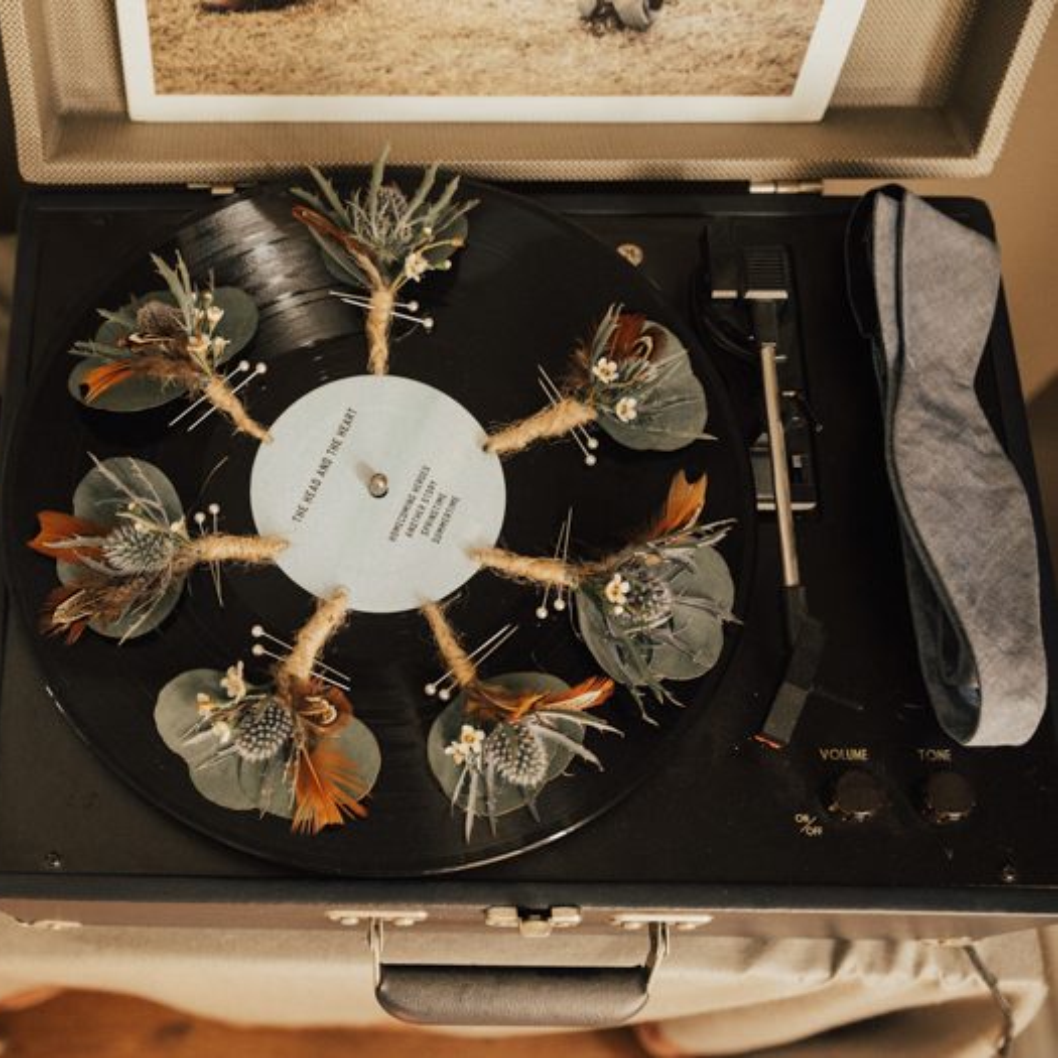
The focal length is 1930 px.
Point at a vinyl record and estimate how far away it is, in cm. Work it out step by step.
Position in the image: (389, 645)
Opposite edges: (33, 706), (710, 367)
Apparent size = sqrt((710 - 33)**2 + (706 - 367)**2) = 757 px
Physical size ~ 30.1 cm
Distance from the camera = focal length * physical size / apparent size = 1930 * 30.1 / 757 = 76.7 cm
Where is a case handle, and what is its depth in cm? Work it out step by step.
Position in the image: (514, 992)
Opposite edges: (377, 992), (647, 988)
Apparent size = sqrt((647 - 377)**2 + (992 - 988)**2) = 270 px
Physical size ~ 11.2 cm
Distance from the camera = focal length * physical size / apparent size = 1930 * 11.2 / 270 = 80.1 cm
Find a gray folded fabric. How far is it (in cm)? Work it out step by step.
Position in the image: (956, 476)
Opposite edges: (907, 194), (996, 742)
Apparent size = sqrt((996 - 907)**2 + (742 - 194)**2) = 555 px
Physical size ~ 21.9 cm
Distance from the camera = focal length * physical size / apparent size = 1930 * 21.9 / 555 = 76.2 cm
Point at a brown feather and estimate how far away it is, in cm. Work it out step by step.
Position in the image: (142, 369)
Opposite edges: (83, 381), (190, 359)
Apparent size = sqrt((190 - 83)**2 + (381 - 359)**2) = 109 px
Physical size ~ 4.3 cm
Distance from the camera = focal length * physical size / apparent size = 1930 * 4.3 / 109 = 76.1 cm
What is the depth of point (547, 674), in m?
0.74
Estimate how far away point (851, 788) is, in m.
0.72
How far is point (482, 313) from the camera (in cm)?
79.4
